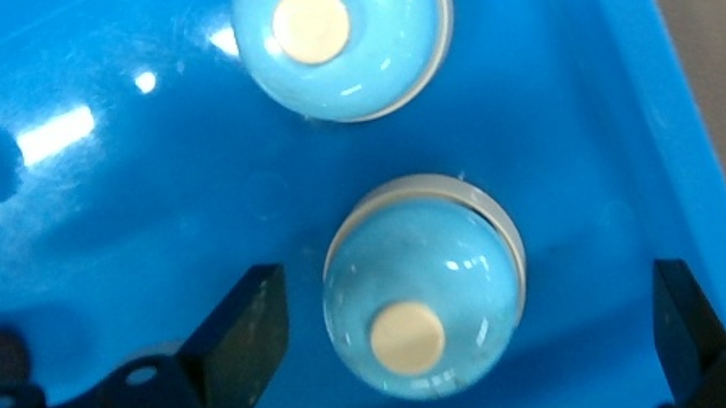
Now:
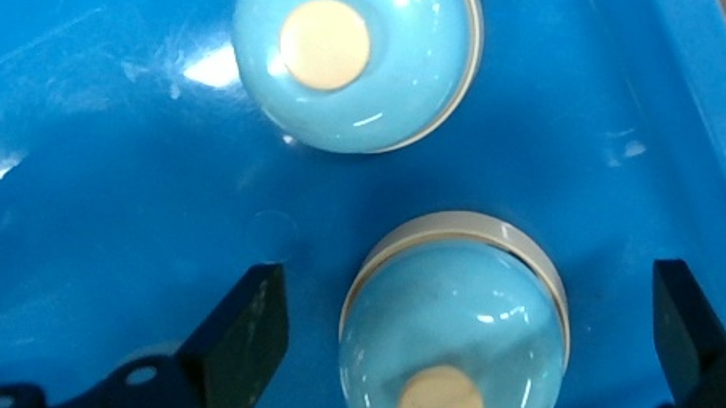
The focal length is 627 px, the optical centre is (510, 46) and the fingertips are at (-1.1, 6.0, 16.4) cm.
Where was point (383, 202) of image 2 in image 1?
[364, 165]
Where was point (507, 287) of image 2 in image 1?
[470, 239]
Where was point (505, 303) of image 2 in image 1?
[468, 253]
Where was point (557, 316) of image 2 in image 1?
[514, 266]
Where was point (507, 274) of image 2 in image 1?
[470, 228]
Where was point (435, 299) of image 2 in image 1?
[407, 248]
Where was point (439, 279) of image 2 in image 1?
[411, 231]
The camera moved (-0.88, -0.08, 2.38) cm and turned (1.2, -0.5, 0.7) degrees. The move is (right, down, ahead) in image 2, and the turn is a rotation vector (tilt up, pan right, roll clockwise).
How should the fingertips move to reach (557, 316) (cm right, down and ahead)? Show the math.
Same point in image 1: (514, 266)
Lens distortion: small
Corrected for the turn = (514, 266) rotated by (-1.2, 0.5, -0.7) degrees = (522, 281)
Shift in x = 522 - 557 = -35 px
Pixels from centre = 522 - 510 = 12 px
Depth = (focal length * move right - pixels from centre * move ahead) / shift = (627 * (-0.88) - 12 * 2.38) / (-35) = (-551.76 - 28.56) / (-35) = -580.32 / (-35) = 16.6 cm
Right of the camera = (x - centre x) * depth / focal length = (557 - 510) * 16.6 / 627 = 1.2 cm
Down from the camera = (y - centre y) * depth / focal length = (316 - 46) * 16.6 / 627 = 7.1 cm
Offset = (right, down, depth) - fingertips = (1.2, 7.1, 16.6) - (-1.1, 6.0, 16.4) = (2.3, 1.1, 0.2) cm
Would the fingertips close on that exact spot? maybe
